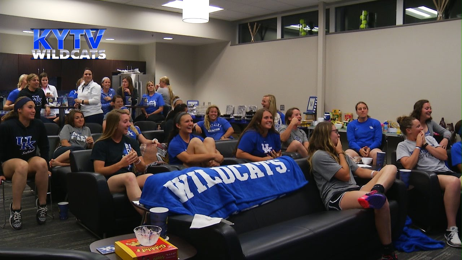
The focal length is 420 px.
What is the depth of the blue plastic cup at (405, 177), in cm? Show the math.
Endpoints: (406, 169), (406, 187)
Real size: about 17.1 cm
Size in pixels = 187 - 169 = 18 px
Depth = focal length * real size / size in pixels = 420 * 17.1 / 18 = 399.0 cm
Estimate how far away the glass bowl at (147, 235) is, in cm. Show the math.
Endpoints: (133, 231), (161, 231)
Real size: about 13.9 cm
Size in pixels = 161 - 133 = 28 px
Depth = focal length * real size / size in pixels = 420 * 13.9 / 28 = 208.5 cm
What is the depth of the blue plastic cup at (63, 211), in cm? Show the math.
Endpoints: (63, 201), (63, 220)
Real size: about 19.7 cm
Size in pixels = 220 - 201 = 19 px
Depth = focal length * real size / size in pixels = 420 * 19.7 / 19 = 435.5 cm
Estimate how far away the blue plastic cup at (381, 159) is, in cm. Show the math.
Endpoints: (381, 151), (380, 165)
Real size: about 14.9 cm
Size in pixels = sqrt((381 - 380)^2 + (165 - 151)^2) = 14 px
Depth = focal length * real size / size in pixels = 420 * 14.9 / 14 = 447.0 cm
